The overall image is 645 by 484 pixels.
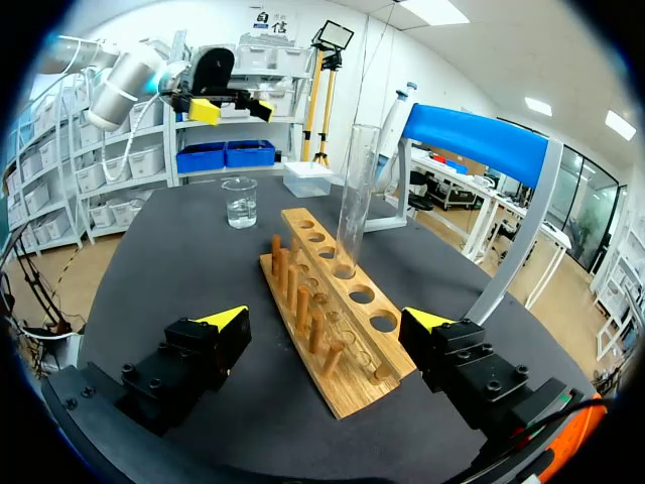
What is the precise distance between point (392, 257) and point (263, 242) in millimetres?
230

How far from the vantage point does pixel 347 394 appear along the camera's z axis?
0.491 feet

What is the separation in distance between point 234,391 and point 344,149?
106.66 inches

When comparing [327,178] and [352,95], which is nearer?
[327,178]

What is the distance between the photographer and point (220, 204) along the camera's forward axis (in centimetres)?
47.1

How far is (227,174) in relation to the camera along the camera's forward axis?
6.088 ft

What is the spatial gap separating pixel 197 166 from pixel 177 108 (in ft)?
5.00

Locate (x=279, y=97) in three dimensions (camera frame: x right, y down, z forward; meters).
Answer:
(-0.374, -1.096, 1.401)

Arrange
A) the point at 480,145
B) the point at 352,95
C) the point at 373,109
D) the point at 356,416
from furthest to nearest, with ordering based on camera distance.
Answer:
the point at 373,109 → the point at 352,95 → the point at 480,145 → the point at 356,416

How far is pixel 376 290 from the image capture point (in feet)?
0.56

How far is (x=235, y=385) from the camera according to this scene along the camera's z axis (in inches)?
5.99

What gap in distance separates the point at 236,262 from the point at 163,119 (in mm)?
1687

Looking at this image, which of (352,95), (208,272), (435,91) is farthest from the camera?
(435,91)

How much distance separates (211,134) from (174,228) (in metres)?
1.97

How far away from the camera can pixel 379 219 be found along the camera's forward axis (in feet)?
1.52

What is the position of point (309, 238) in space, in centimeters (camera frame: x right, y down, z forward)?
(-1.9, 0.3, 23.6)

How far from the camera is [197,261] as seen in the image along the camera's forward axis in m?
0.29

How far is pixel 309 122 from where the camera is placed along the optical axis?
157.4cm

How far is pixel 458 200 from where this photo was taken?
2973mm

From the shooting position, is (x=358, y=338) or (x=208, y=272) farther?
(x=208, y=272)

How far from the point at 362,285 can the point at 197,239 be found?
12.49 inches

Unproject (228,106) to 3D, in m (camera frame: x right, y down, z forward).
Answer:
(-0.732, -0.959, 1.243)

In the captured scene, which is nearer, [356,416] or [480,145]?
[356,416]
